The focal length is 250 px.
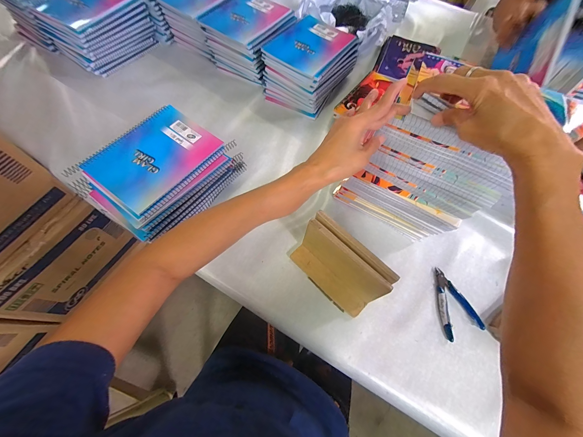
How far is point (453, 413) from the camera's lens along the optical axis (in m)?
0.381

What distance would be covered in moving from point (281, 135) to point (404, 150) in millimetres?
347

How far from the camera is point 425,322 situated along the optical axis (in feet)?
1.443

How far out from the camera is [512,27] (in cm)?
49.1

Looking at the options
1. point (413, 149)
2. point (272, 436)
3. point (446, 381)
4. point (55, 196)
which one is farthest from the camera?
point (55, 196)

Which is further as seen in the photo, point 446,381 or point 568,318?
point 446,381

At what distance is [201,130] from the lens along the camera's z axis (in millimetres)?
479

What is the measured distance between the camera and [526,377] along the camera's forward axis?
0.211 m

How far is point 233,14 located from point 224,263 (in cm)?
63.3

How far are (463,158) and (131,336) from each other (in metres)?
0.439

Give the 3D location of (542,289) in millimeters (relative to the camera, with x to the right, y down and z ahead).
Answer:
(213, 60, 209)

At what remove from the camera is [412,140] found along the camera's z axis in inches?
13.33

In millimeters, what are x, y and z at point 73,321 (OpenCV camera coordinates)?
(-202, 95, 227)

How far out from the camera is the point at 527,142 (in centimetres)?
21.4

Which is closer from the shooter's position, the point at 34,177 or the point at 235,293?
the point at 235,293

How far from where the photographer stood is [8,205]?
49.0 cm

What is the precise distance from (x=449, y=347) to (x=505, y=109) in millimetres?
390

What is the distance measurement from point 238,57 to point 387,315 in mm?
691

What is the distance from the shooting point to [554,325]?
0.657 ft

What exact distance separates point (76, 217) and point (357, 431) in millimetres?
1312

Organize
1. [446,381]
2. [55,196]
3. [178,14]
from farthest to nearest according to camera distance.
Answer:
1. [178,14]
2. [55,196]
3. [446,381]

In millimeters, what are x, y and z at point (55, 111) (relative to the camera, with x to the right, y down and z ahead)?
(-585, -265, 609)

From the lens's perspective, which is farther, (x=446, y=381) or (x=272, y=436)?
(x=446, y=381)
